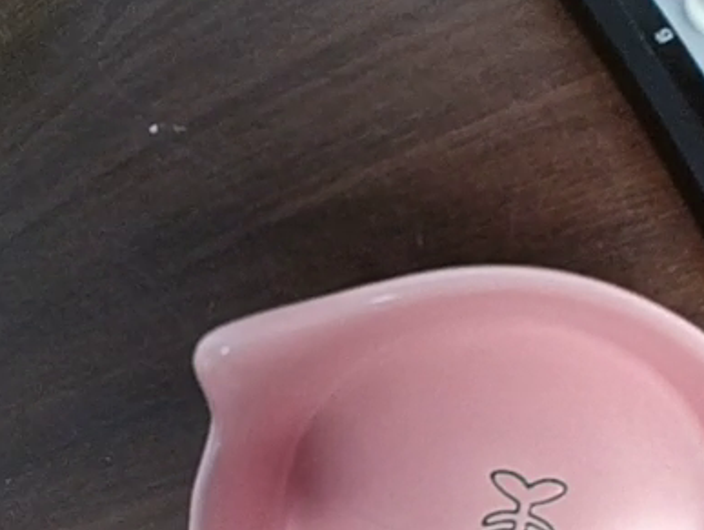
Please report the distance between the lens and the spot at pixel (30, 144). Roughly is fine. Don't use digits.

one hundred ninety millimetres

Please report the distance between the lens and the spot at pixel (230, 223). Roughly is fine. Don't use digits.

one hundred sixty-four millimetres

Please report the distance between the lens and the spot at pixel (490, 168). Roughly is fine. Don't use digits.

one hundred forty-five millimetres

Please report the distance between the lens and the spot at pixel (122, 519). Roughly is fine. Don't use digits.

one hundred seventy millimetres

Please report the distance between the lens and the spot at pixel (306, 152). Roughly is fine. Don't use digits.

one hundred fifty-nine millimetres

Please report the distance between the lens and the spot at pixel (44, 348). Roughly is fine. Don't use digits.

one hundred eighty-two millimetres

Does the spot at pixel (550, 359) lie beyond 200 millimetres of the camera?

no

